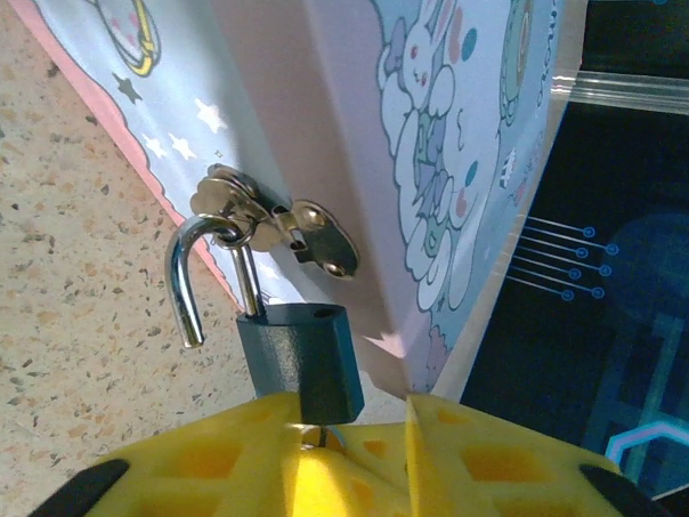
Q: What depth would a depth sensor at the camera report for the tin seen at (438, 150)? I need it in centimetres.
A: It's 8.8 centimetres away.
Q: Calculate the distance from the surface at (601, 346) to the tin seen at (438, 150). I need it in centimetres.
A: Close to 69.0 centimetres.
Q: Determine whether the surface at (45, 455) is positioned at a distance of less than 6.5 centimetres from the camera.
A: No
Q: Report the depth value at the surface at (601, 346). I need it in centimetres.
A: Approximately 65.5 centimetres.
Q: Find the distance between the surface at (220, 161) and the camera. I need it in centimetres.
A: Somewhere near 8.4 centimetres.
